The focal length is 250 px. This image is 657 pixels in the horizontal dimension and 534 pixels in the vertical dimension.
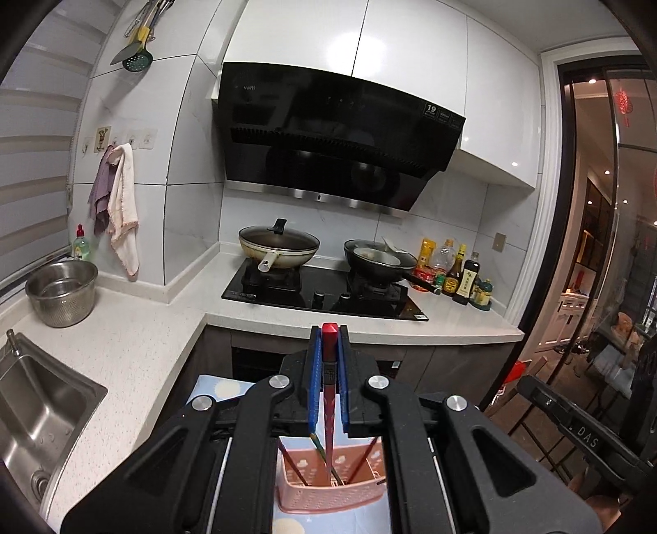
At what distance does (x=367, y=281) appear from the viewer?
1.055 meters

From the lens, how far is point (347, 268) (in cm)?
128.4

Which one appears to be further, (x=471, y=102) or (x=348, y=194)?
(x=348, y=194)

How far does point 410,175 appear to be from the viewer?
3.356ft

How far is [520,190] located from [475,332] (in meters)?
0.783

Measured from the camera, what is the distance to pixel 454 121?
738 millimetres

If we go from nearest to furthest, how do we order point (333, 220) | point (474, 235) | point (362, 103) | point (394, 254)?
point (362, 103) → point (394, 254) → point (333, 220) → point (474, 235)

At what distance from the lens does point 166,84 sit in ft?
1.514

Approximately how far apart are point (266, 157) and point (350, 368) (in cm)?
104.0

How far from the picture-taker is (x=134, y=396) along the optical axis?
1.076 feet

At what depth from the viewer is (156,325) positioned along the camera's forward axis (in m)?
0.549

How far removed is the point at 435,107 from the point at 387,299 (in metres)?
0.773

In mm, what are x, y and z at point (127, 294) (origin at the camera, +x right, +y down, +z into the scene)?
(-653, 92, 626)

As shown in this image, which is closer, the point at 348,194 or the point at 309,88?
the point at 309,88

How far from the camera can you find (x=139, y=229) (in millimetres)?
582

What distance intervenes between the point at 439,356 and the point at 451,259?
603mm

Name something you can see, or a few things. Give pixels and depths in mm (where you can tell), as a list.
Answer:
- lidded pan (279, 247): 882 mm
- pink utensil basket (329, 493)
- black hob (325, 290)
- dotted blue cloth (222, 388): 488 mm
- dark wok (380, 261): 984 mm
- red chopstick (329, 394)

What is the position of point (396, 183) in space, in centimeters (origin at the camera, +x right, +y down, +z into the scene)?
(30.3, -37.2, 106.1)
